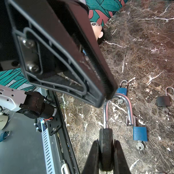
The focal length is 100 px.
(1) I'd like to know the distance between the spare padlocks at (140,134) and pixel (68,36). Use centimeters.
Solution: I get 28.2 cm.
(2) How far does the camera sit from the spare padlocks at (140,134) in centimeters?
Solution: That's 24.4 cm.
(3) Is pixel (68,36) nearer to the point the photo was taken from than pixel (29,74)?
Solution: yes
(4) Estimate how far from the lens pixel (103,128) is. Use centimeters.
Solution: Maybe 8.3 cm.
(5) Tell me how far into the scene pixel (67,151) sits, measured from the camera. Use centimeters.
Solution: Its depth is about 37.7 cm.
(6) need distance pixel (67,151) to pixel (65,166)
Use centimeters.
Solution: 4.2 cm or so.
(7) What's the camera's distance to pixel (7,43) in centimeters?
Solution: It's about 8.8 cm away.
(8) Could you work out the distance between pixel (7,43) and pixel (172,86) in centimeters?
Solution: Around 35.6 cm.
